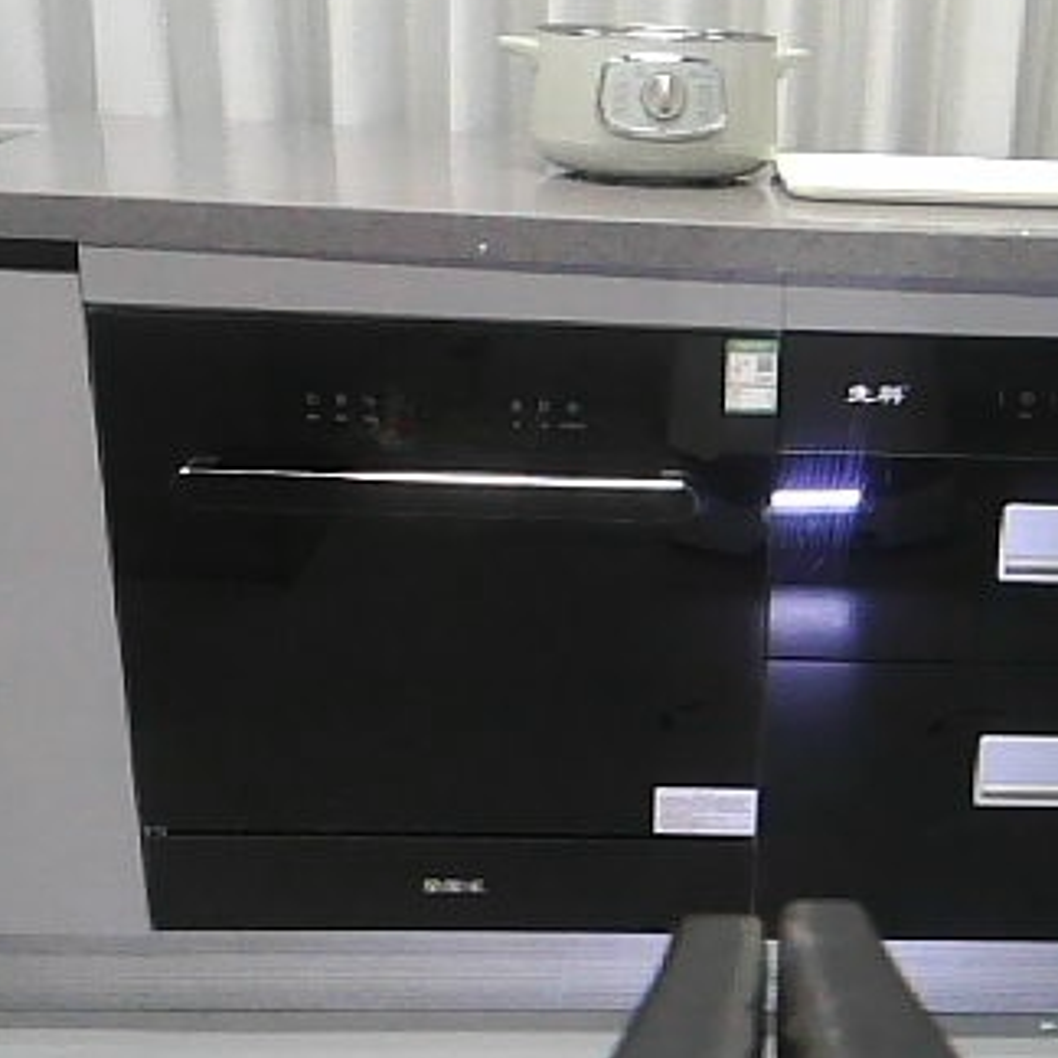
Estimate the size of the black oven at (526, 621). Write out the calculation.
True span ≈ 57.1 cm
Endpoints: (123, 618), (763, 623)
Span in pixels = √((763 - 123)² + (623 - 618)²) = 640 px
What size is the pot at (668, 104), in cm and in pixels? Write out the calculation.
True span ≈ 24.4 cm
Endpoints: (535, 100), (776, 108)
Span in pixels = √((776 - 535)² + (108 - 100)²) = 241 px
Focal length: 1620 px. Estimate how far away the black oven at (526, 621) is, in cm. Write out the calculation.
Distance from the camera = focal length × true span / span in pixels = 1620 × 57.1 / 640 = 144.5 cm
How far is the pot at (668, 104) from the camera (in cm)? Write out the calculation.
Distance from the camera = focal length × true span / span in pixels = 1620 × 24.4 / 241 = 164.0 cm
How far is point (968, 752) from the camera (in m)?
1.597
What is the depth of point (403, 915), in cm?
160.0
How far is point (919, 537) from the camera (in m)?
1.502
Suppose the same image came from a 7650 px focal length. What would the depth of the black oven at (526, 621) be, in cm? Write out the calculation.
Distance from the camera = focal length × true span / span in pixels = 7650 × 57.1 / 640 = 682.5 cm
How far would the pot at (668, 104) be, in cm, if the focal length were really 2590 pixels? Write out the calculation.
Distance from the camera = focal length × true span / span in pixels = 2590 × 24.4 / 241 = 262.2 cm
